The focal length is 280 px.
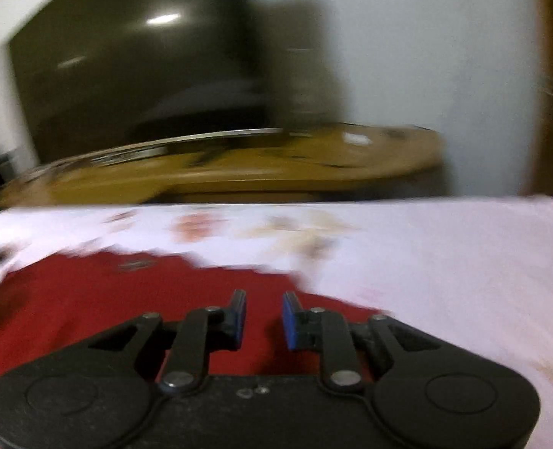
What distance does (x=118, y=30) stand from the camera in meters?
0.619

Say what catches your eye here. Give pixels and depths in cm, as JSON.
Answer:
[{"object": "sheet", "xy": [442, 262], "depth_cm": 23.8}]

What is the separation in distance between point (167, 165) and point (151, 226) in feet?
1.689

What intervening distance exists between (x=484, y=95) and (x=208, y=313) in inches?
45.24

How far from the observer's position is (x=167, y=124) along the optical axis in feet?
2.581

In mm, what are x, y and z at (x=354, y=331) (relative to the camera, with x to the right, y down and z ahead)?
(25, 34, 85)

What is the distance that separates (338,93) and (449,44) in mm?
473

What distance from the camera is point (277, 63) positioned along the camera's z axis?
0.741 metres

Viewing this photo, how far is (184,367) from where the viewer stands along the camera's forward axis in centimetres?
5.9

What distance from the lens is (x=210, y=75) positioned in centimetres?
68.9

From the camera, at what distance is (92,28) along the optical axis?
0.608 m

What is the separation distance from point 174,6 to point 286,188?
0.618m

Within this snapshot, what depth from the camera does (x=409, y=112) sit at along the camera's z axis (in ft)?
2.880

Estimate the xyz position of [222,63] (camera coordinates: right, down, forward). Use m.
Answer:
(-0.141, -0.436, 0.665)

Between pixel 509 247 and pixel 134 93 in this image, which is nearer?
pixel 509 247

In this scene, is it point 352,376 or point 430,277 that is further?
point 430,277

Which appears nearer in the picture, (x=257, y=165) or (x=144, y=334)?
(x=144, y=334)

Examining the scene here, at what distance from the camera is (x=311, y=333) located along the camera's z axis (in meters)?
0.094
